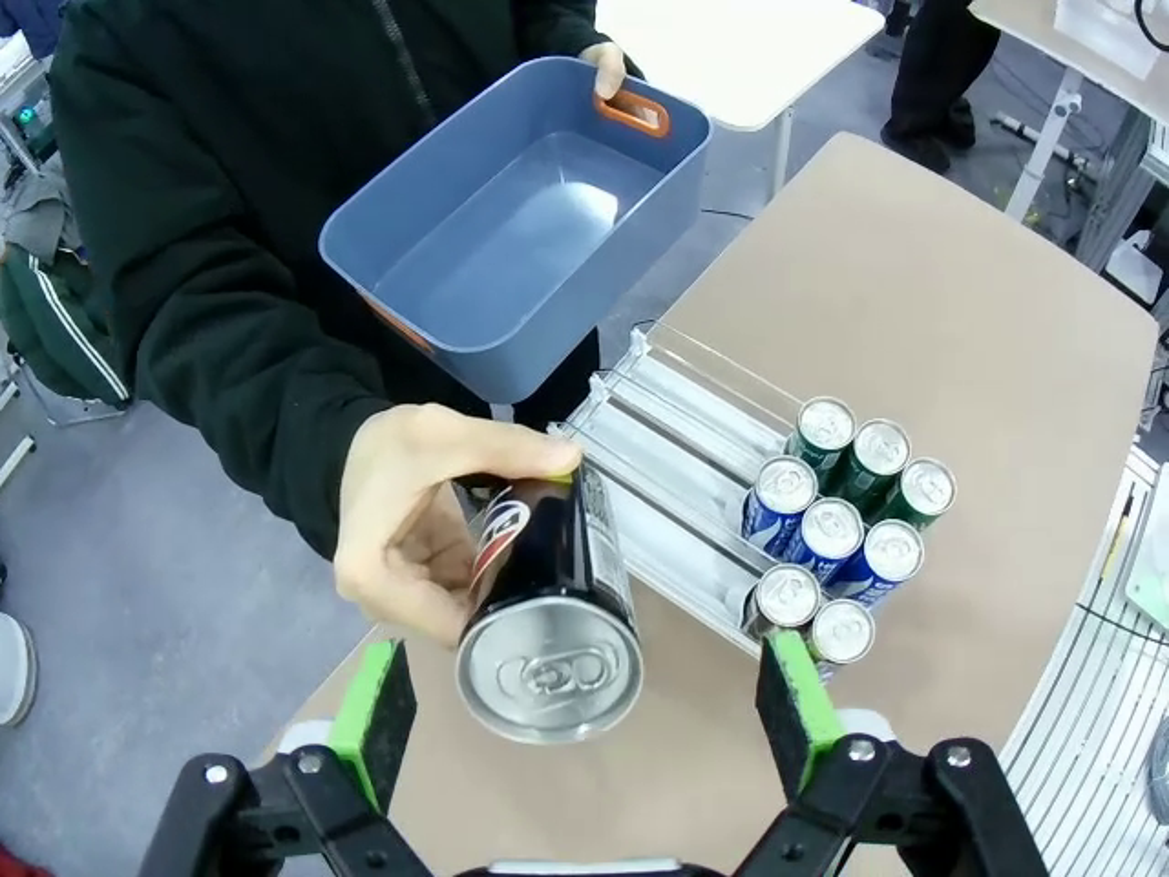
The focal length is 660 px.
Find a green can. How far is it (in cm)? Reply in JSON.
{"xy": [826, 424], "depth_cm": 54.5}
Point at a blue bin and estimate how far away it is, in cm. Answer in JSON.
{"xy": [494, 245], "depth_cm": 53.4}
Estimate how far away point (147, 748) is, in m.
1.421
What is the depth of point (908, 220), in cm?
81.3
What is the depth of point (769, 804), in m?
0.536
